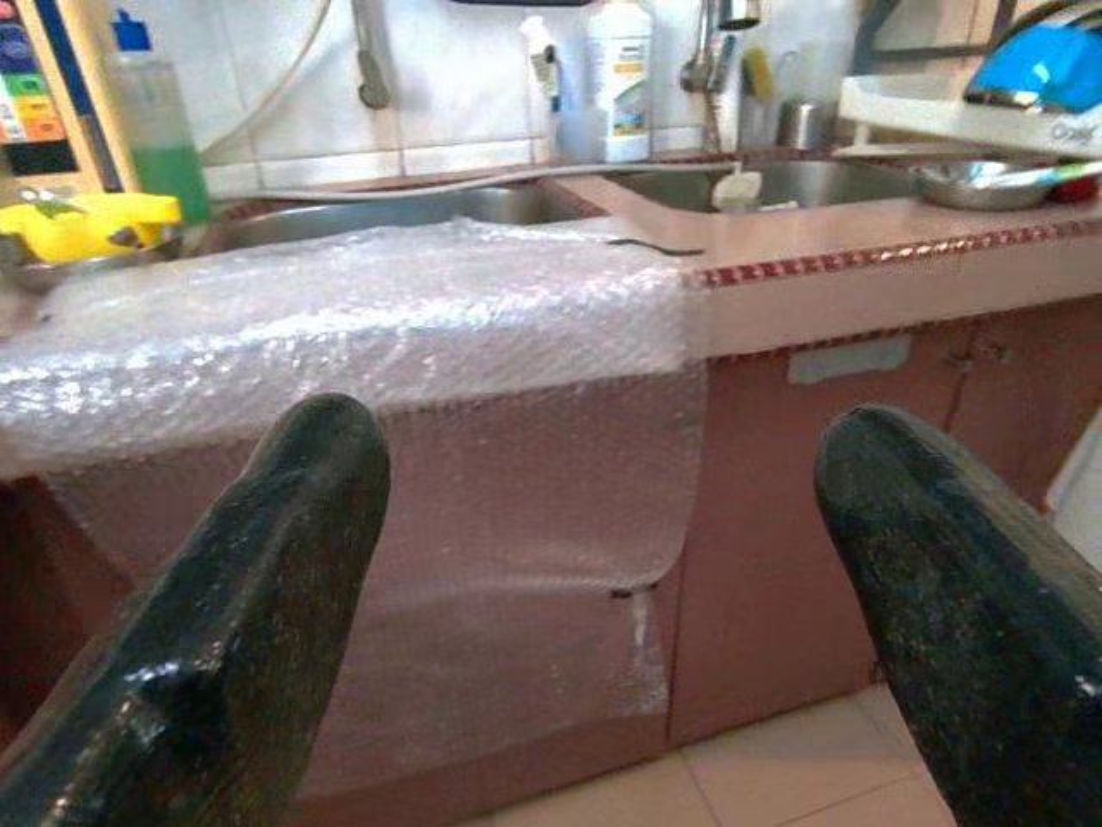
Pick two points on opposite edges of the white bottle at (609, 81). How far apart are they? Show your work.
Actual size ≈ 8.6 cm
Endpoints: (588, 81), (650, 81)
Size in the image = 650 − 588 = 62 px
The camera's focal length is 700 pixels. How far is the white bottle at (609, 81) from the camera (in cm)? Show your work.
Depth = focal length × actual size / size in the image = 700 × 8.6 / 62 = 97.1 cm
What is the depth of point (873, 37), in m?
1.043
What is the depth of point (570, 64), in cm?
98.8
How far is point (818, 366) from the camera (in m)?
0.705
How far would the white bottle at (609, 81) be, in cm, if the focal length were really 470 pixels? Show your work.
Depth = focal length × actual size / size in the image = 470 × 8.6 / 62 = 65.2 cm
